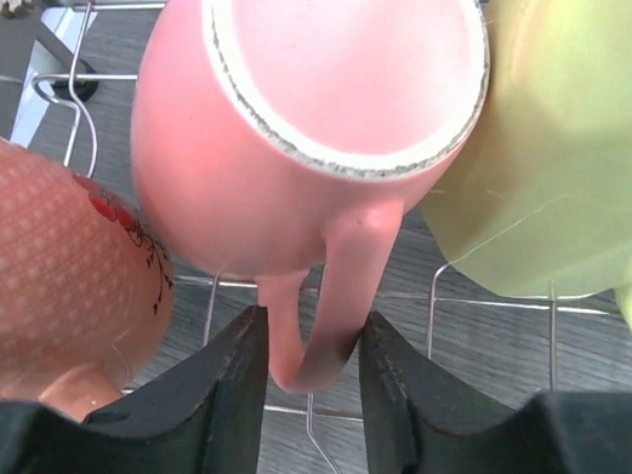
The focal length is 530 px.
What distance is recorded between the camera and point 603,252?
4.52 inches

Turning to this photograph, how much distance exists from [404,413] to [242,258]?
71mm

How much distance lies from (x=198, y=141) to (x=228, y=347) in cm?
4.4

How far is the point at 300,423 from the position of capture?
0.211m

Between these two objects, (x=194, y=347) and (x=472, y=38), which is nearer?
(x=472, y=38)

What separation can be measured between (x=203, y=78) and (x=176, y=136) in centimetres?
1.9

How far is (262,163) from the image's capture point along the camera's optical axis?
0.336 feet

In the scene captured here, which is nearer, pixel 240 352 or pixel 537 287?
pixel 240 352

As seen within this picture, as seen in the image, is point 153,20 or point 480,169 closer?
point 480,169

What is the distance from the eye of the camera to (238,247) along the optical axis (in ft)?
0.430

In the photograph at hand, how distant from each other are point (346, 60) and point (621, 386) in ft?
0.561

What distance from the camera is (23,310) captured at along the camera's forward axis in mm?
121

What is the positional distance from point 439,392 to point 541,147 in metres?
0.052

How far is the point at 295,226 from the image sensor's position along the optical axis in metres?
0.116

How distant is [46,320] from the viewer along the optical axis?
12.7 cm

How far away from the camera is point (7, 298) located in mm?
117

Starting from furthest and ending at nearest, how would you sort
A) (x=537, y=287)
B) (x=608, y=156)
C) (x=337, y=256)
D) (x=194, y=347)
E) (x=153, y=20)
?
(x=153, y=20) → (x=194, y=347) → (x=537, y=287) → (x=337, y=256) → (x=608, y=156)

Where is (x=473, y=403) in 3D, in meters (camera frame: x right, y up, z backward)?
(0.025, -0.026, -0.080)

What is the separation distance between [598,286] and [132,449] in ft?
0.455

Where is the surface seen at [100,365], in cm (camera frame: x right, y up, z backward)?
(-6.1, -3.6, -14.7)

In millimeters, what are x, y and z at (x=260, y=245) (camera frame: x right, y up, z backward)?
(-13, -2, -127)

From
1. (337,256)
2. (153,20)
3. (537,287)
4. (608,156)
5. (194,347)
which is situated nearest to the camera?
(608,156)

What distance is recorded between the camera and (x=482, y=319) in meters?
0.211
